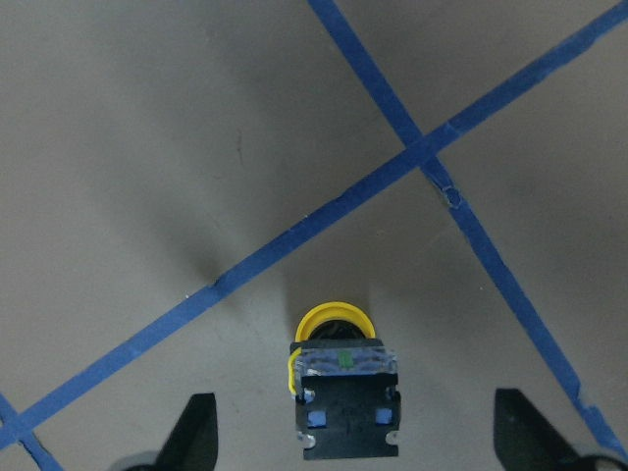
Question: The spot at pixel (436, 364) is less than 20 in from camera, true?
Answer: yes

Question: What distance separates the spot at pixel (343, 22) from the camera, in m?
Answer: 0.210

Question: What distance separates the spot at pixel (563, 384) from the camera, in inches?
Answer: 9.2

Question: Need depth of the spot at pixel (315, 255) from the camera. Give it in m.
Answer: 0.221

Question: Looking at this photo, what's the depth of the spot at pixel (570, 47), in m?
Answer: 0.214

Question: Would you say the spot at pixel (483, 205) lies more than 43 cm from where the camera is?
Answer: no

